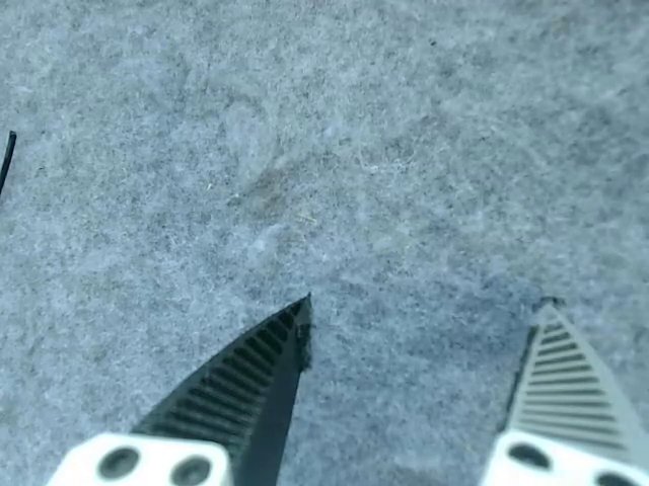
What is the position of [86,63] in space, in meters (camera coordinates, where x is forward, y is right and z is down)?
(0.178, -0.092, -0.069)

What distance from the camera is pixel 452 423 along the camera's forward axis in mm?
125

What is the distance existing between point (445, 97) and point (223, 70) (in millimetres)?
76

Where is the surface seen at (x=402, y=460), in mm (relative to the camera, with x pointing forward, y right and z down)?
(129, 22, 61)

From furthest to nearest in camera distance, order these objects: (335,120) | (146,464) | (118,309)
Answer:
(118,309) > (335,120) > (146,464)

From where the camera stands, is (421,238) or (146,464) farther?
(421,238)

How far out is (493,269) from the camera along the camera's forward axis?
12.4cm

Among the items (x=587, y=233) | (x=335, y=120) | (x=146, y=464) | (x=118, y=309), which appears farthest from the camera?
(x=118, y=309)

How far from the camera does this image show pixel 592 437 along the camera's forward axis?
73 mm

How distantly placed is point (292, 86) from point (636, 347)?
4.75 inches

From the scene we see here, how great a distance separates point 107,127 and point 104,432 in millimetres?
111

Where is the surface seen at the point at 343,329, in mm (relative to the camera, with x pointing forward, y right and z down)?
(137, 6, 26)

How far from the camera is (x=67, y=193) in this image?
0.580 feet

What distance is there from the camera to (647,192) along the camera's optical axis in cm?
11.4

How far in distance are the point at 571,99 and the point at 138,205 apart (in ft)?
0.462

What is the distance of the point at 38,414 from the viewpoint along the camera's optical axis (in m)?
0.173

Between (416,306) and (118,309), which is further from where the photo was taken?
(118,309)

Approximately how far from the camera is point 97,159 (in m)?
0.173

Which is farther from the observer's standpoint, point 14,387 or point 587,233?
point 14,387

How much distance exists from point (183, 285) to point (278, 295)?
0.036 m

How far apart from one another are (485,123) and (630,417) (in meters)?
0.081

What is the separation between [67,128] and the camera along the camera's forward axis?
0.179 m

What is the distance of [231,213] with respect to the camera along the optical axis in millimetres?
152
